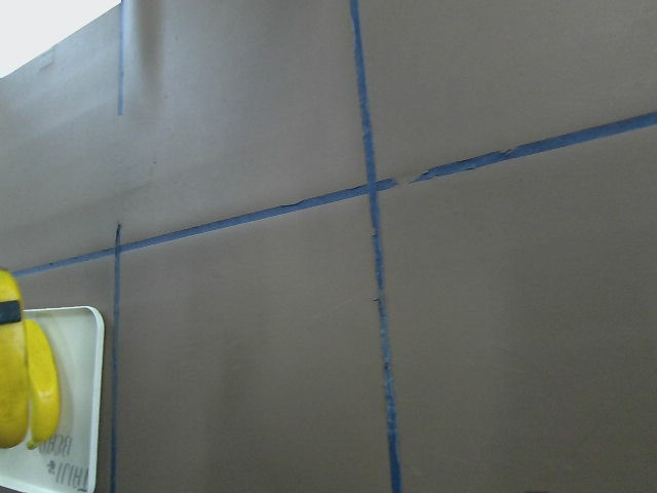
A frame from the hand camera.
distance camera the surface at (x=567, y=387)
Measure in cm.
36.9
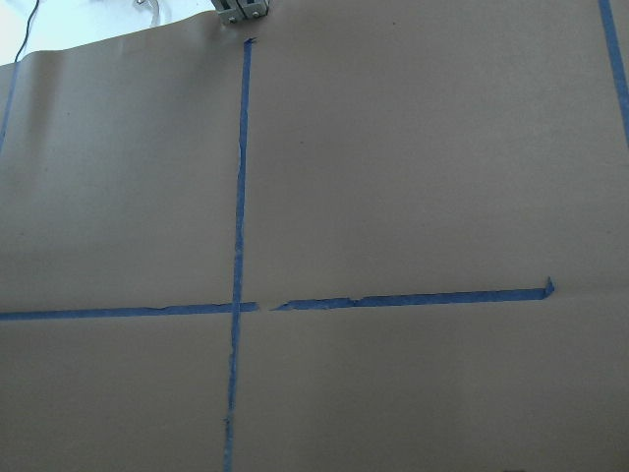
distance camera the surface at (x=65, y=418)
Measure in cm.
51.1
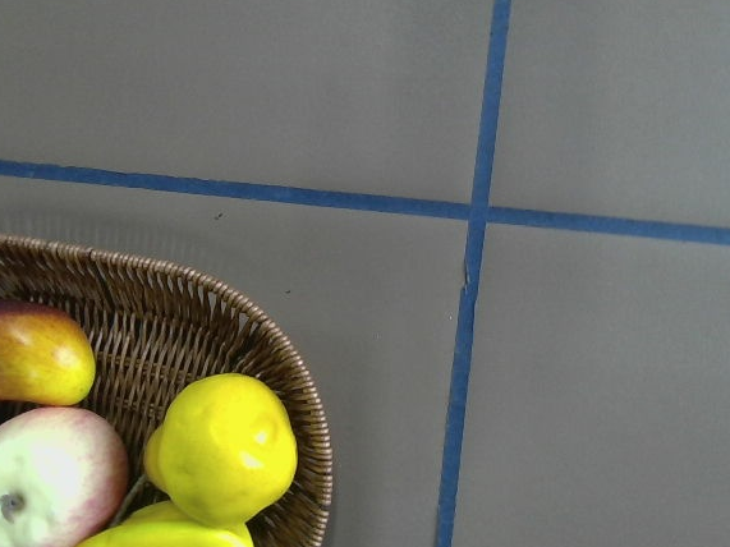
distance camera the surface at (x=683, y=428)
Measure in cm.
34.6
